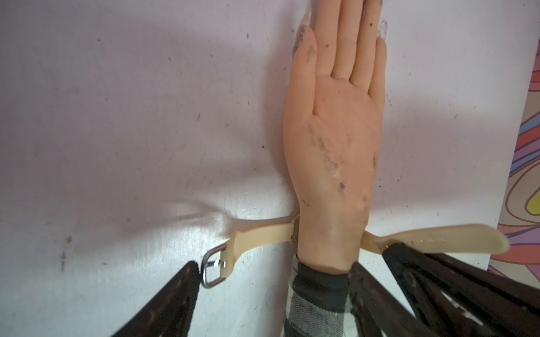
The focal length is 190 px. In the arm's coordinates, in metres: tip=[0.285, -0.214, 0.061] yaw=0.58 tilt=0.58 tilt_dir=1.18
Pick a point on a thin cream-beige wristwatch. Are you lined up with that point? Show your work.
Thin cream-beige wristwatch: pixel (262, 235)
Spot straight below the gripper: (239, 232)
Error right in the image: about 0.018 m
Error up in the image: about -0.007 m
Image right, in the arm's axes = (cos(yaw), sin(yaw)) = (cos(0.58), sin(0.58)) = (0.836, 0.548)
Image up, in the arm's axes = (-sin(yaw), cos(yaw)) = (-0.548, 0.836)
Move = error right * image right + error up * image up = 0.018 * (0.836, 0.548) + (-0.007) * (-0.548, 0.836) = (0.019, 0.004) m
New position = tip + move = (0.285, -0.214) + (0.019, 0.004) = (0.304, -0.210) m
Distance to move = sqrt(0.019^2 + 0.004^2) = 0.019 m
Lined up (within 0.02 m)? 0.019 < 0.02, so yes
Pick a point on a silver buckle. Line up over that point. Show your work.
Silver buckle: pixel (214, 270)
Spot straight below the gripper: (239, 232)
Error right in the image: about -0.018 m
Error up in the image: about -0.023 m
Image right, in the arm's axes = (cos(yaw), sin(yaw)) = (cos(0.58), sin(0.58)) = (0.836, 0.548)
Image up, in the arm's axes = (-sin(yaw), cos(yaw)) = (-0.548, 0.836)
Move = error right * image right + error up * image up = -0.018 * (0.836, 0.548) + (-0.023) * (-0.548, 0.836) = (-0.002, -0.029) m
New position = tip + move = (0.285, -0.214) + (-0.002, -0.029) = (0.283, -0.243) m
Distance to move = sqrt((-0.002)^2 + (-0.029)^2) = 0.029 m
Lined up before moving (within 0.02 m)? 0.029 >= 0.02, so no
